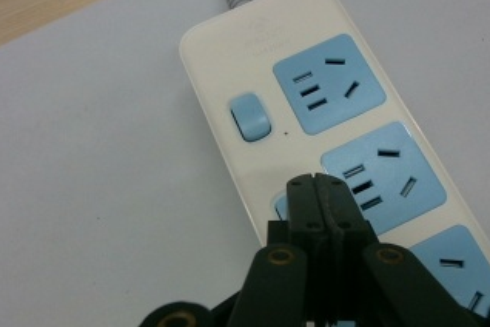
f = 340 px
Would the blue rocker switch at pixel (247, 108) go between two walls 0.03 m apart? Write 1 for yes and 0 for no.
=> 1
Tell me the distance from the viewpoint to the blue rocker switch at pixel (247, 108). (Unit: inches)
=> 5.0 in
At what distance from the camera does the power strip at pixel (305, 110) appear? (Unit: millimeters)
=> 125 mm
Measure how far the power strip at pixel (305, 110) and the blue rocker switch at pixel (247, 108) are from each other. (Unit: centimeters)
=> 2.2 cm
